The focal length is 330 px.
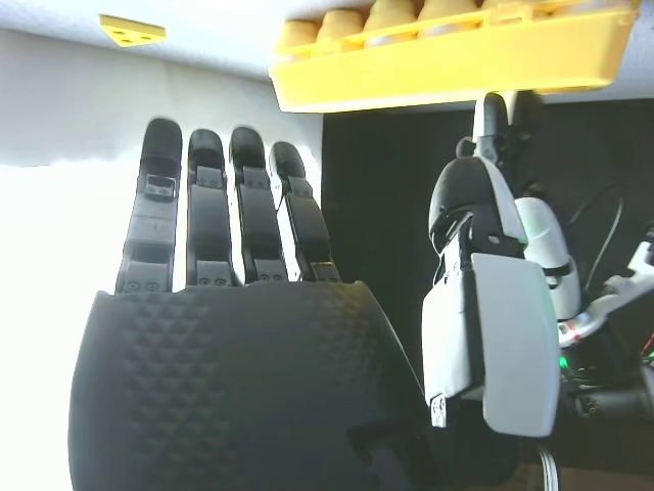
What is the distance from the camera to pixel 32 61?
311mm

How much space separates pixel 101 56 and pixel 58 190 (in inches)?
6.30

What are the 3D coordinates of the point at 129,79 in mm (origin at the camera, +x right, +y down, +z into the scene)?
(-238, -208, 371)

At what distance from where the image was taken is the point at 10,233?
308mm

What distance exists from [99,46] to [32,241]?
22.9 centimetres

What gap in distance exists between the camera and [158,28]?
0.985 feet

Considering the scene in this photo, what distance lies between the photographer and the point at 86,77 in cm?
34.3

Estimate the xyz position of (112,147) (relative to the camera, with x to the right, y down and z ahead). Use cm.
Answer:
(-25.0, -12.3, 36.3)

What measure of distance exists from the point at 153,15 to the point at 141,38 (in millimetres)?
38

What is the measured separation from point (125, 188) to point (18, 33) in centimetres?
17.5

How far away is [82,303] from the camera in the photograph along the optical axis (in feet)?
1.17

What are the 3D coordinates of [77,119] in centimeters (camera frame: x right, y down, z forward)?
(-27.5, -14.8, 33.9)

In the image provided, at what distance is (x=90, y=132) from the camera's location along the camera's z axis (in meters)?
0.35

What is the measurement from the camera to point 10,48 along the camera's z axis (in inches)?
11.78

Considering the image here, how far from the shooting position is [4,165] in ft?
0.99

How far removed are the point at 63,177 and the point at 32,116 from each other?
0.07 metres

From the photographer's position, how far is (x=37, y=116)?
0.32 meters

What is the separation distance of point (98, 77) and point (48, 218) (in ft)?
0.55
